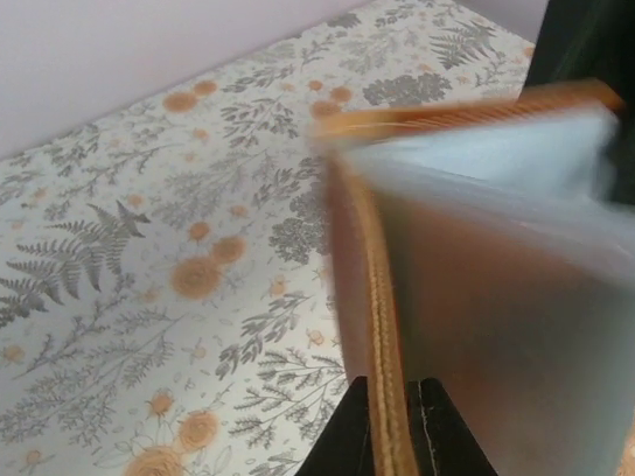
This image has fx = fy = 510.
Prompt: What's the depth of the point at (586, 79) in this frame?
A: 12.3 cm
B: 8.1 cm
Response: A

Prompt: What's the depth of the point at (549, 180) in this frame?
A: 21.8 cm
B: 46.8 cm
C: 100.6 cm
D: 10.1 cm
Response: D

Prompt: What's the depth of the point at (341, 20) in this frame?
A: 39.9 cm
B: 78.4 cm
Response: B

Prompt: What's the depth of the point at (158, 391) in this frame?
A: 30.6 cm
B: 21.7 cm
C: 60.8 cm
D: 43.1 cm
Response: D

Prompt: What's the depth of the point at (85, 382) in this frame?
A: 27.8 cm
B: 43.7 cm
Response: B

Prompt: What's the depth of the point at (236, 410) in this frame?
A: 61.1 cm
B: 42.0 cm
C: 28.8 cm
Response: B

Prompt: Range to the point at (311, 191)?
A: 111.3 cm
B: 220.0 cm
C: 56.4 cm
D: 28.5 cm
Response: C

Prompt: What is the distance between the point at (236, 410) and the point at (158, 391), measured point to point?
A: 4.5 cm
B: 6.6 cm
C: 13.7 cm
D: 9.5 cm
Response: B

